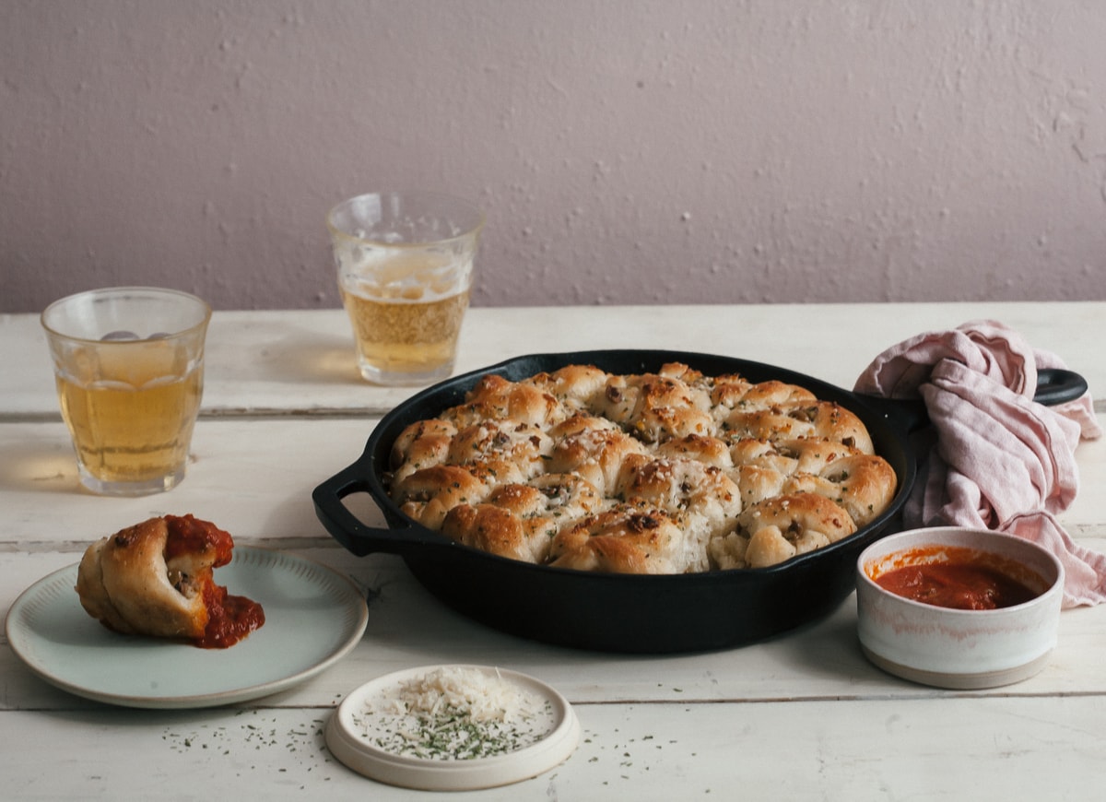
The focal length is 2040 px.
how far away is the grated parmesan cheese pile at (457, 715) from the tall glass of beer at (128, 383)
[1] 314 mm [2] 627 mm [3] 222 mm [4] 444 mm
1
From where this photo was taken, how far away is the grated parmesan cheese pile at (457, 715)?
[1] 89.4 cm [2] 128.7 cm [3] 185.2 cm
1
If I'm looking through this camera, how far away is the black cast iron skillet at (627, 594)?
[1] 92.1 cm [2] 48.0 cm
1
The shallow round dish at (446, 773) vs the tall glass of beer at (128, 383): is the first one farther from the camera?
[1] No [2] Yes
1
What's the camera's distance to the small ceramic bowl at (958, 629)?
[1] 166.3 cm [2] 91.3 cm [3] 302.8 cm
2
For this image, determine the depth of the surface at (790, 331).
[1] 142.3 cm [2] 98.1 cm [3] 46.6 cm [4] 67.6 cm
1
